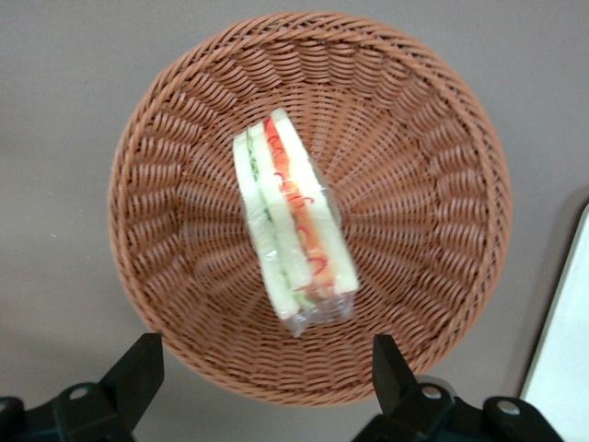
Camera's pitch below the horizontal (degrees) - 79 deg
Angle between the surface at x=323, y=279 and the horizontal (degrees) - 25 deg
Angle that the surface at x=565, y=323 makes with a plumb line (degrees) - 90 deg
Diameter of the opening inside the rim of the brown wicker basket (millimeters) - 272 mm
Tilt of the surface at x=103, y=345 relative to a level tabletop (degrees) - 0 deg
